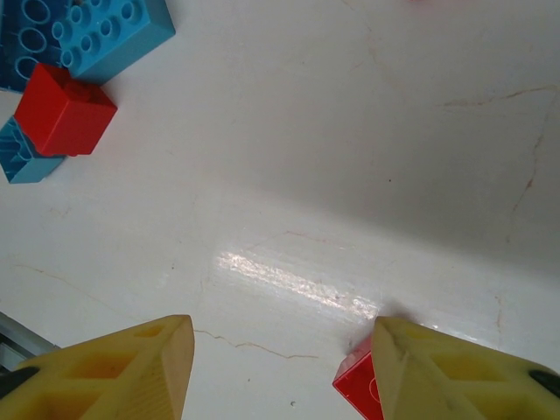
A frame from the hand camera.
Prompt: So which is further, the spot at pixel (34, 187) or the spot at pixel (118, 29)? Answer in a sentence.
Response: Comparing how far the spot at pixel (34, 187) and the spot at pixel (118, 29) are from the camera, the farther is the spot at pixel (34, 187).

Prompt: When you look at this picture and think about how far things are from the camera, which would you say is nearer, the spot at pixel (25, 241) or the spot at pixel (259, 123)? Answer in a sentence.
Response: Of the two, the spot at pixel (25, 241) and the spot at pixel (259, 123), the one nearest the camera is the spot at pixel (259, 123).

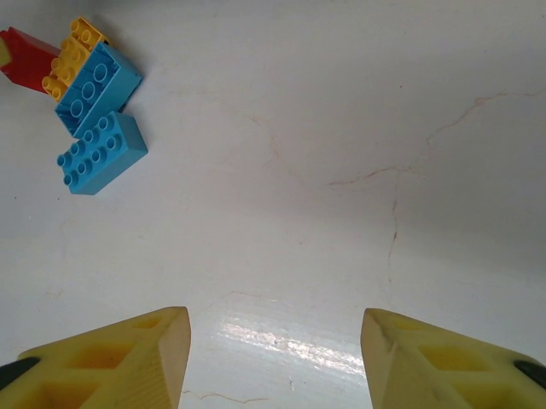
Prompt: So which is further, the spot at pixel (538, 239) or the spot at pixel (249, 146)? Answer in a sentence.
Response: Comparing how far the spot at pixel (538, 239) and the spot at pixel (249, 146) are from the camera, the farther is the spot at pixel (249, 146).

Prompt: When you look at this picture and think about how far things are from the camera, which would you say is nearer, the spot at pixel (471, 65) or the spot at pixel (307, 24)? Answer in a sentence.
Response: Of the two, the spot at pixel (471, 65) and the spot at pixel (307, 24), the one nearest the camera is the spot at pixel (471, 65).

